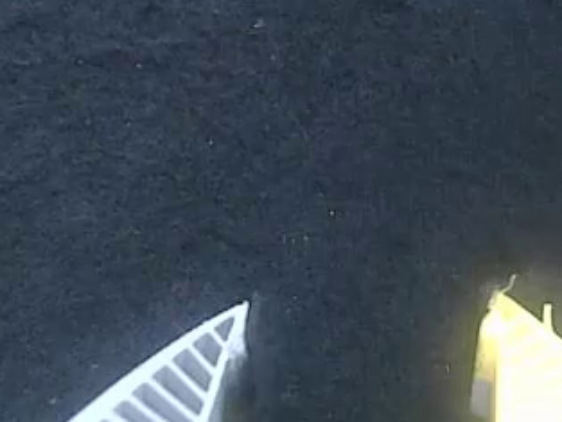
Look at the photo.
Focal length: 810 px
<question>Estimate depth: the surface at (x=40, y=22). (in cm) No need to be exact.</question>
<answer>Estimated at 20 centimetres.</answer>
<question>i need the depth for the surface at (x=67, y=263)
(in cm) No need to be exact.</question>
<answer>The depth is 18 centimetres.</answer>
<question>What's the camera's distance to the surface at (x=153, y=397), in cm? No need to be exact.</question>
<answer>Around 11 centimetres.</answer>
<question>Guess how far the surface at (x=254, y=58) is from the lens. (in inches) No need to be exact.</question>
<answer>Its depth is about 9 inches.</answer>
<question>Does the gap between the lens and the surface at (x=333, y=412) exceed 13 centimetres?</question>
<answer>yes</answer>
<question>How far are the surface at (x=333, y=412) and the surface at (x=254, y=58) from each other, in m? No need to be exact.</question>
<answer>0.09 metres or so.</answer>
